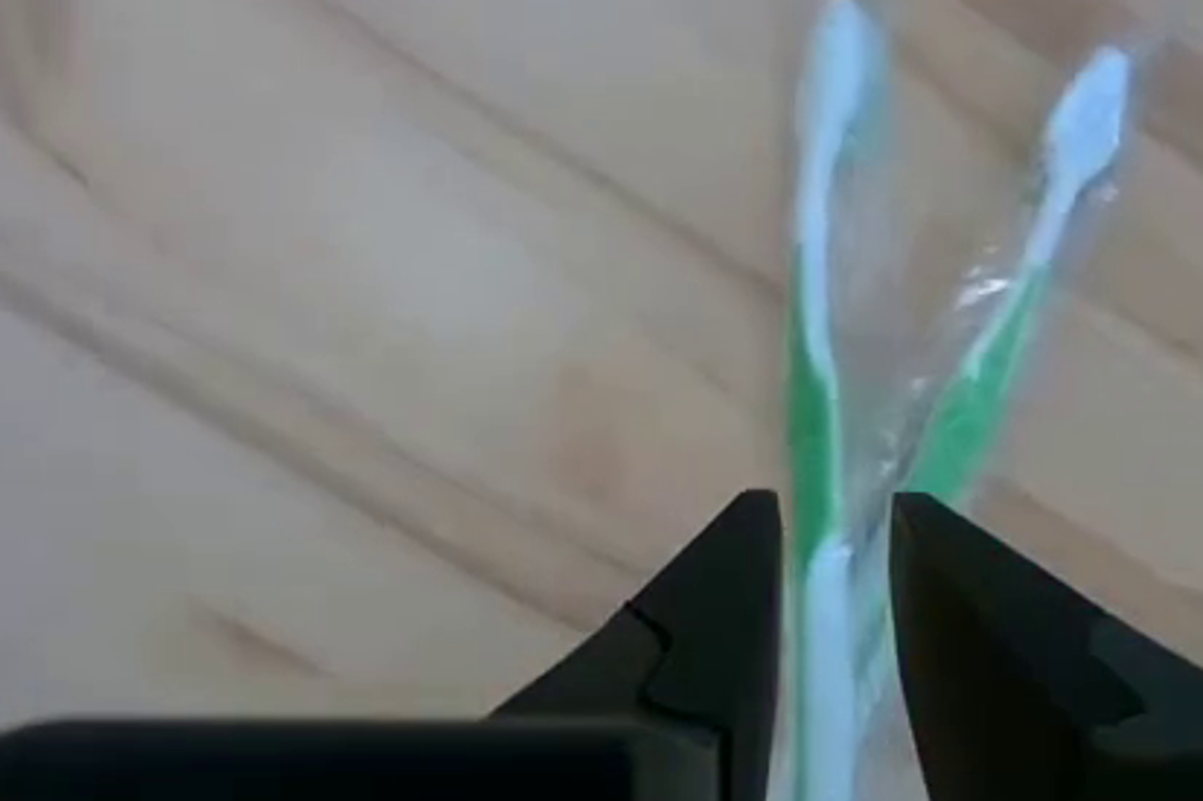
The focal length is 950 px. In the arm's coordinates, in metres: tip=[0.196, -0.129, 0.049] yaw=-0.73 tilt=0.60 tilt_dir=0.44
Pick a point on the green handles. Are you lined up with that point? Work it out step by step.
Green handles: pixel (814, 525)
Going straight down, the gripper lands at: (710, 534)
Gap right in the picture ~ 0.019 m
Gap up in the picture ~ 0.002 m
Picture right, in the arm's axes = (cos(yaw), sin(yaw)) = (cos(-0.73), sin(-0.73)) = (0.745, -0.667)
Picture up, in the arm's axes = (-sin(yaw), cos(yaw)) = (0.667, 0.745)
Move = gap right * picture right + gap up * picture up = 0.019 * (0.745, -0.667) + 0.002 * (0.667, 0.745) = (0.015, -0.011) m
Goal = tip + move = (0.196, -0.129) + (0.015, -0.011) = (0.211, -0.140) m
Distance to move = sqrt(0.015**2 + (-0.011)**2) = 0.019 m
Lined up (within 0.02 m)? 0.019 < 0.02, so yes
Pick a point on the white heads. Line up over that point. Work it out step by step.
White heads: pixel (831, 56)
Going straight down, the gripper lands at: (710, 534)
Gap right in the picture ~ 0.024 m
Gap up in the picture ~ 0.096 m
Picture right, in the arm's axes = (cos(yaw), sin(yaw)) = (cos(-0.73), sin(-0.73)) = (0.745, -0.667)
Picture up, in the arm's axes = (-sin(yaw), cos(yaw)) = (0.667, 0.745)
Move = gap right * picture right + gap up * picture up = 0.024 * (0.745, -0.667) + 0.096 * (0.667, 0.745) = (0.082, 0.056) m
Goal = tip + move = (0.196, -0.129) + (0.082, 0.056) = (0.278, -0.073) m
Distance to move = sqrt(0.082**2 + 0.056**2) = 0.099 m
Already lined up (within 0.02 m)? 0.099 >= 0.02, so no
